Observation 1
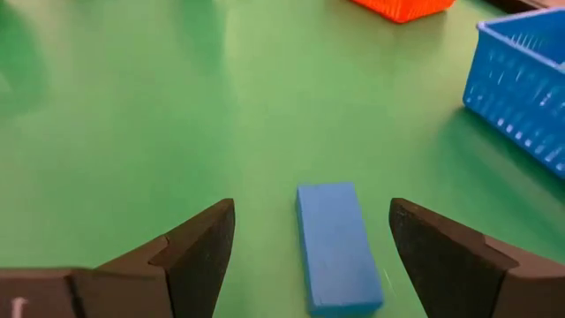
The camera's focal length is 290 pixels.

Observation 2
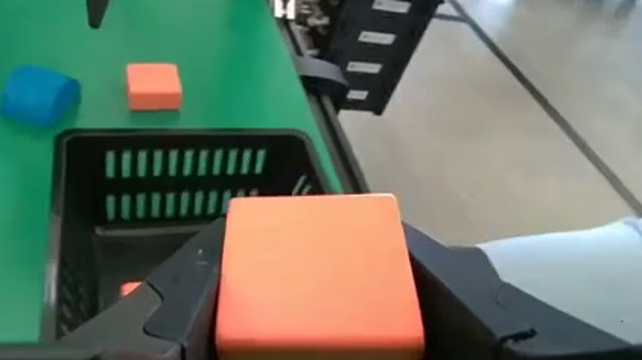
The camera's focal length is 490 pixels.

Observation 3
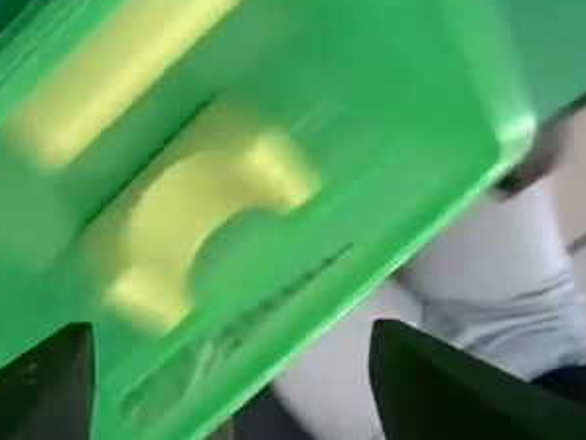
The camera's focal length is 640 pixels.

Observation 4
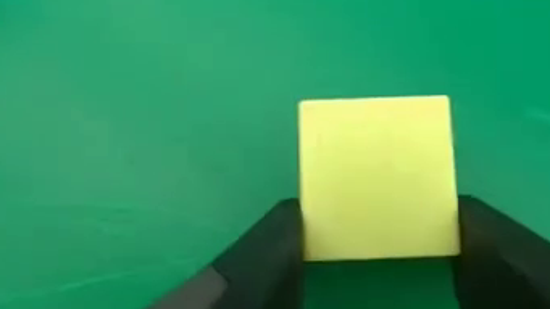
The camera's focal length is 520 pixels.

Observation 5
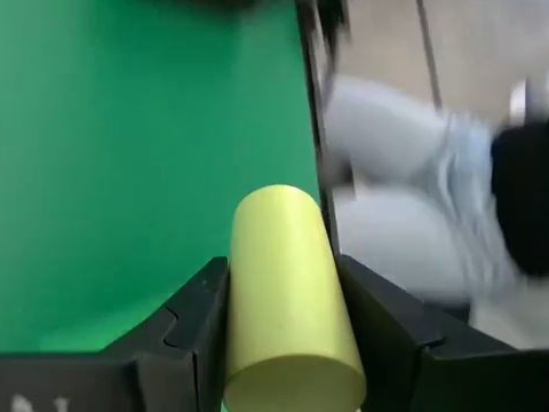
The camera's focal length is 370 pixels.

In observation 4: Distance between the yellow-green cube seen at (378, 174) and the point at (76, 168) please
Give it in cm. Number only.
6.5
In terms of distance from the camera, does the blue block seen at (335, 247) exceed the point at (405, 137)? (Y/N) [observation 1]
N.
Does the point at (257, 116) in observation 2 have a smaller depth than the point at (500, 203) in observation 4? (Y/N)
N.
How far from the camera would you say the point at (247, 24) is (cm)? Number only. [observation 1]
30.6
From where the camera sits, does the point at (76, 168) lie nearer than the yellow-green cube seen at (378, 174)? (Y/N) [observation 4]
N.
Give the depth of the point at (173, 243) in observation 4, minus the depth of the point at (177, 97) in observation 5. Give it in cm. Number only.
-10.8
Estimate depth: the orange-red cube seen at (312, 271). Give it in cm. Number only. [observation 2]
7.9
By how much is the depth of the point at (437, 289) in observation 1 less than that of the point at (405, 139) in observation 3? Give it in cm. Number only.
11.0
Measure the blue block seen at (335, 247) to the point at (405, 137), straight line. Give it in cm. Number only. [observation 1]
10.7
